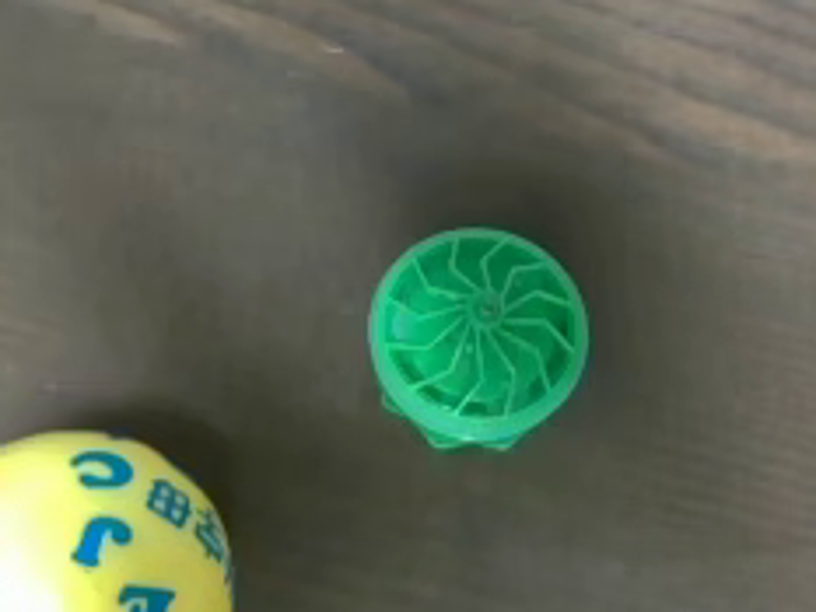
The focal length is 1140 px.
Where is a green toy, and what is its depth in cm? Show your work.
Pixel: (481, 306)
Opposite edges: (369, 339), (586, 339)
Size in the image = 586 - 369 = 217 px
Real size ≈ 5.1 cm
Distance = focal length * real size / size in the image = 1140 * 5.1 / 217 = 26.8 cm
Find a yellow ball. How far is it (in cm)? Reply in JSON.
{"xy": [68, 568], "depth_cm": 20.8}
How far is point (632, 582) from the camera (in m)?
0.281
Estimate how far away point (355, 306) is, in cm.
29.3
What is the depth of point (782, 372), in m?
0.298
